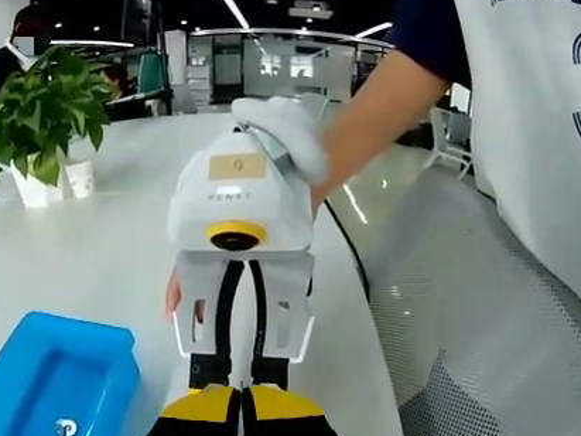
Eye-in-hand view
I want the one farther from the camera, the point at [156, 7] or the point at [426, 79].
The point at [156, 7]

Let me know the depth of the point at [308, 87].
5392 mm

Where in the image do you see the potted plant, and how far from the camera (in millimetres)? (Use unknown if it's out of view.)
[37, 123], 335 mm

